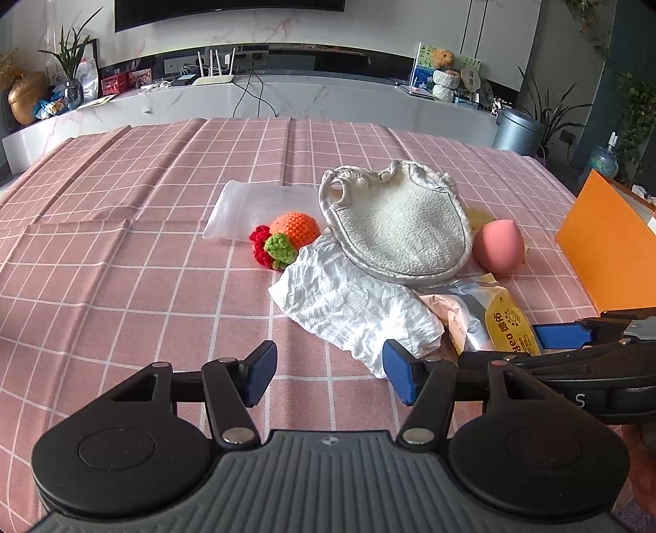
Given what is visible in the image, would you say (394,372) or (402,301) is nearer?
(394,372)

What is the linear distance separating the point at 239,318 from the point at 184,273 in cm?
6.8

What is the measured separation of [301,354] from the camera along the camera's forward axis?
194mm

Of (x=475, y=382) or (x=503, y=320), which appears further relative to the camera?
(x=503, y=320)

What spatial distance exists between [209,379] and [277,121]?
1.701 ft

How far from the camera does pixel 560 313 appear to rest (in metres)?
0.242

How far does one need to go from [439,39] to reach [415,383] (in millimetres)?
1827

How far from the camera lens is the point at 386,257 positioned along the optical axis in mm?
221

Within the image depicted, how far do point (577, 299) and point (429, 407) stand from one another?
1.028 ft

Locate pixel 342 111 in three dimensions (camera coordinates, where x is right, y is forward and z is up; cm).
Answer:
(5.9, 132.2, 78.0)

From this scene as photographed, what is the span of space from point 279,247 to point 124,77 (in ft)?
6.070

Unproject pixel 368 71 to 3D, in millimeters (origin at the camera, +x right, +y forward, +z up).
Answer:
(212, 1393, 1106)

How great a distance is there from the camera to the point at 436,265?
22.0 centimetres

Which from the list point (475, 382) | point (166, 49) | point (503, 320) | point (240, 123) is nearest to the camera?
point (475, 382)

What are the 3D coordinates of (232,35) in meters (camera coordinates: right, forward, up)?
(-0.502, 1.164, 1.239)

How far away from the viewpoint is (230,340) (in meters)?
0.196

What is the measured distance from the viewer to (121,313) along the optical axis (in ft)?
0.640

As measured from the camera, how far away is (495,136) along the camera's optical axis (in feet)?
4.385

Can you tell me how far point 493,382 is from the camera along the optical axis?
7.9cm

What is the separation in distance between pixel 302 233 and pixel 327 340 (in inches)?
3.10

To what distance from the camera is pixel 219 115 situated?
4.137 feet

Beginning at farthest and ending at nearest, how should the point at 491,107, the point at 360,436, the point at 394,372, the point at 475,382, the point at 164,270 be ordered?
the point at 491,107
the point at 164,270
the point at 394,372
the point at 475,382
the point at 360,436

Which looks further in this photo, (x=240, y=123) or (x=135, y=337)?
(x=240, y=123)
